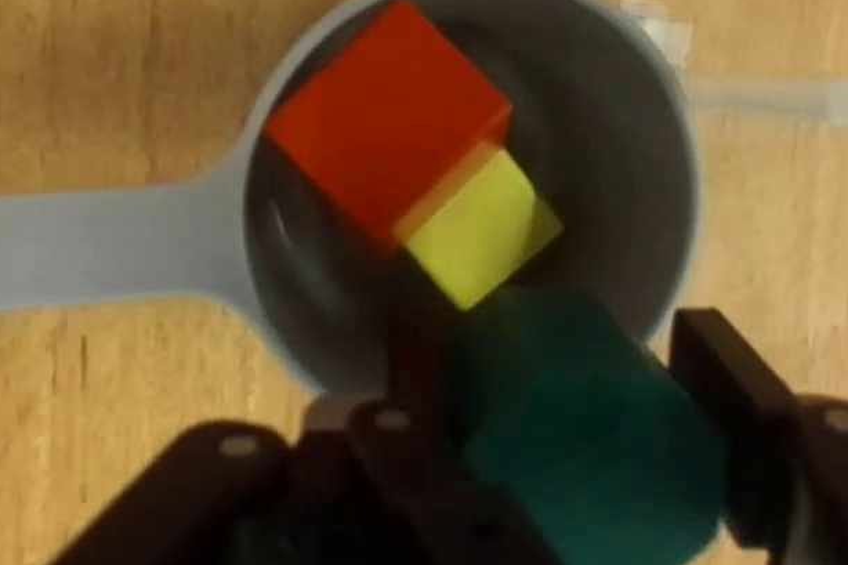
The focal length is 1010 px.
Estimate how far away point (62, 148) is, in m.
0.217
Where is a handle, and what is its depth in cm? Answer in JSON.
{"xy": [43, 250], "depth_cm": 16.3}
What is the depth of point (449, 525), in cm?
9.7
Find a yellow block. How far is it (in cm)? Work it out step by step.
Position in the image: (492, 225)
Edges: (430, 277), (532, 186)
Size in the image = √((532 - 430)² + (277 - 186)²) = 137 px
Actual size ≈ 2.8 cm
Depth = focal length · actual size / size in the image = 1010 · 2.8 / 137 = 20.6 cm
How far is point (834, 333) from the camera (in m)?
0.268
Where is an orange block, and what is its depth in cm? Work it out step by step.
Position in the image: (399, 108)
Edges: (324, 191), (462, 53)
Size in the image = √((462 - 324)² + (191 - 53)²) = 195 px
Actual size ≈ 3.2 cm
Depth = focal length · actual size / size in the image = 1010 · 3.2 / 195 = 16.6 cm
